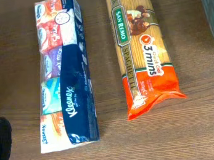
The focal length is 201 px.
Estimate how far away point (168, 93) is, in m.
0.293
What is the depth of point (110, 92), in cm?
34.9
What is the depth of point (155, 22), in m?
0.345
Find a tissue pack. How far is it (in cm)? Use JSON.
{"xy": [65, 69], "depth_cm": 31.5}
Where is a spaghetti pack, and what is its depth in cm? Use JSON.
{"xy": [138, 32], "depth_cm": 33.4}
